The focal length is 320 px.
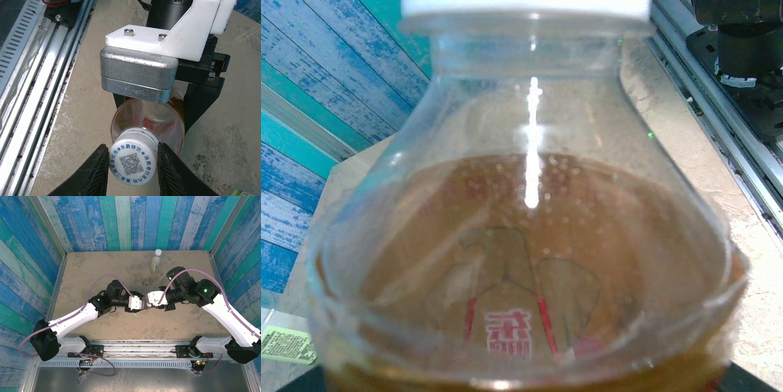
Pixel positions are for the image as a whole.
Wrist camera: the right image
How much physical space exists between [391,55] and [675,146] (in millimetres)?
547

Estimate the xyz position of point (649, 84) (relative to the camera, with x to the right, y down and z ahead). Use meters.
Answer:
(0.166, -0.148, 0.415)

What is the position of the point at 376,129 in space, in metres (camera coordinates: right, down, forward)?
(-0.353, -0.160, 0.759)

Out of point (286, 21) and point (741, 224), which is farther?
point (286, 21)

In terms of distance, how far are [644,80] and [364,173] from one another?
558 mm

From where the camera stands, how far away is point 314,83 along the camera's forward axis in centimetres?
65.3

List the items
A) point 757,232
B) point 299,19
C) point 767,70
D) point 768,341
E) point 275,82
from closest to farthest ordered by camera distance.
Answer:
point 768,341, point 757,232, point 767,70, point 299,19, point 275,82

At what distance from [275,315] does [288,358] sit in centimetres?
5.0

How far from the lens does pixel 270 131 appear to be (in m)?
0.662

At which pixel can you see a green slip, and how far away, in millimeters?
[284,343], 337 millimeters

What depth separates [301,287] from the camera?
1.788 ft

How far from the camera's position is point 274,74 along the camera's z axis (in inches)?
25.03

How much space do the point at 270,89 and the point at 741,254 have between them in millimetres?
846

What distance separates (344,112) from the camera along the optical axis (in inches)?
28.22

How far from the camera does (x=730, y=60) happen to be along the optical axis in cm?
32.4

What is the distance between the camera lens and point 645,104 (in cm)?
39.9

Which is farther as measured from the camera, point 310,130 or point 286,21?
point 310,130

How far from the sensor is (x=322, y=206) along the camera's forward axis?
2.189 ft
